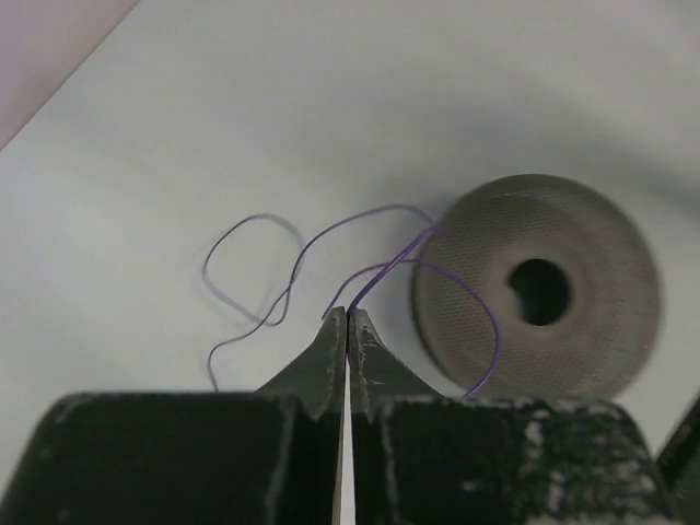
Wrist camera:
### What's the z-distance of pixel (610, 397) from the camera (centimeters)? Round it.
approximately 33 cm

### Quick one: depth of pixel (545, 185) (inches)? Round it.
approximately 14 in

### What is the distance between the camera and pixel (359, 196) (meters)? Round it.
approximately 0.43 m

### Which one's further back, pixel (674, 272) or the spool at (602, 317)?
pixel (674, 272)

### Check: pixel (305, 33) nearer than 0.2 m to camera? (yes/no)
no

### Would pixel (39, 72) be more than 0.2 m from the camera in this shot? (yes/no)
yes

